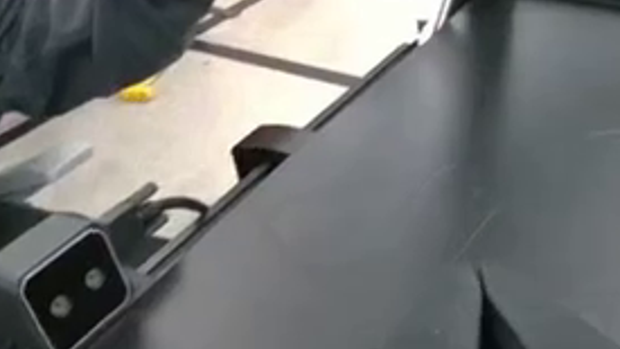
which farther the point at 314,311 vs the point at 328,43: The point at 328,43.
3D dist the point at 328,43 to the point at 512,239: 205.5 cm.
depth reading for the point at 512,239: 33.6 cm.
estimated depth of the point at 355,273: 33.4 cm.
